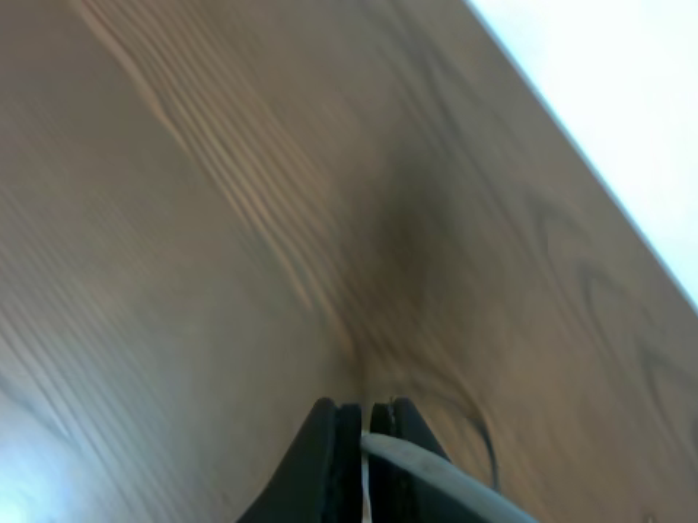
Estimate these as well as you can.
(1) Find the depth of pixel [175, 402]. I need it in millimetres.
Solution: It's about 337 mm away.
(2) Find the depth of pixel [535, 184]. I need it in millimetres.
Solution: It's about 485 mm away.
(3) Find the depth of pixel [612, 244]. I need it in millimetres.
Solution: It's about 501 mm away.
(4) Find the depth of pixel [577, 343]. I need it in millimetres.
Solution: It's about 458 mm away.
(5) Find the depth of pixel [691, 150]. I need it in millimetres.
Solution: It's about 426 mm away.
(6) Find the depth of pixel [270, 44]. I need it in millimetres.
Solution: It's about 422 mm away.
